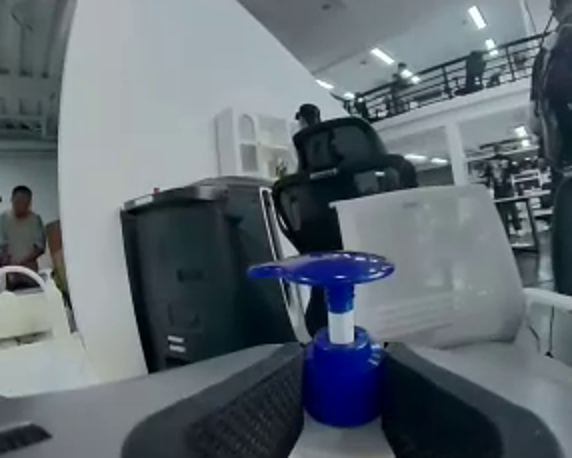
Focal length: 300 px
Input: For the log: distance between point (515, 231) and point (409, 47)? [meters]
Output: 4.462 m
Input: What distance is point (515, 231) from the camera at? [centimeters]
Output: 399.8 cm
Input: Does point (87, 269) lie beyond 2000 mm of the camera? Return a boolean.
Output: false
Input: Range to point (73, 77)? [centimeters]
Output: 115.0 cm
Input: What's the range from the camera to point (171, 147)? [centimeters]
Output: 233.0 cm
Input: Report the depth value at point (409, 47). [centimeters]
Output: 549.4 cm
